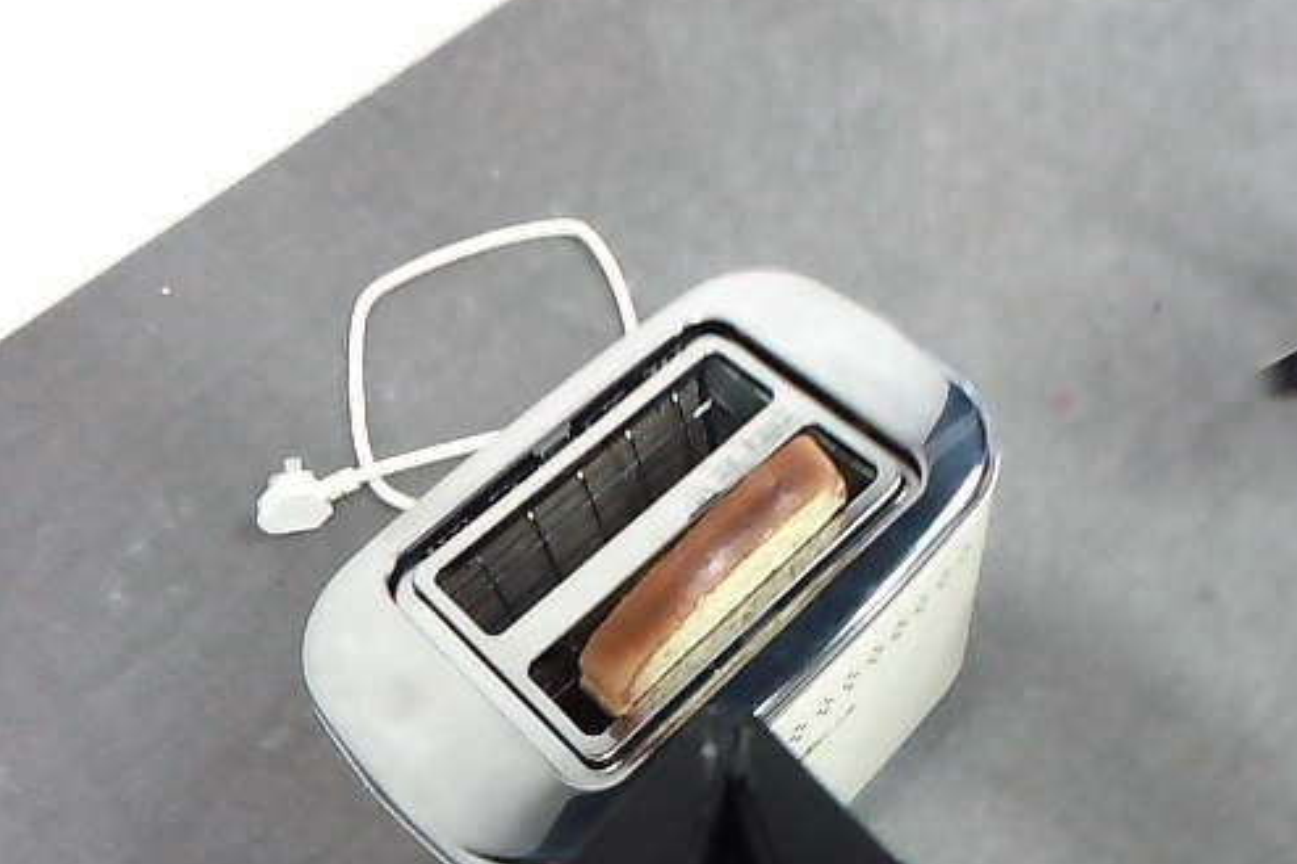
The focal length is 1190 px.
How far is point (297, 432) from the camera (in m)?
0.69
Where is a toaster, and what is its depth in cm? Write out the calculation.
Pixel: (450, 631)
Edge pixels: (409, 829), (964, 380)
Size in the image = sqrt((964 - 409)^2 + (829 - 380)^2) = 714 px
True size ≈ 24.9 cm
Distance = focal length * true size / size in the image = 1190 * 24.9 / 714 = 41.5 cm
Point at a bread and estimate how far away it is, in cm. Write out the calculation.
Pixel: (788, 500)
Edge pixels: (586, 691), (828, 458)
Size in the image = sqrt((828 - 586)^2 + (691 - 458)^2) = 336 px
True size ≈ 10.7 cm
Distance = focal length * true size / size in the image = 1190 * 10.7 / 336 = 37.9 cm
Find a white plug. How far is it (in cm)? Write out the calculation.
Pixel: (297, 500)
Edge pixels: (267, 531), (315, 479)
Size in the image = sqrt((315 - 267)^2 + (531 - 479)^2) = 71 px
True size ≈ 4.0 cm
Distance = focal length * true size / size in the image = 1190 * 4.0 / 71 = 67.0 cm
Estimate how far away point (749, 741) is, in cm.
12.1
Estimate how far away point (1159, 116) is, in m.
0.77
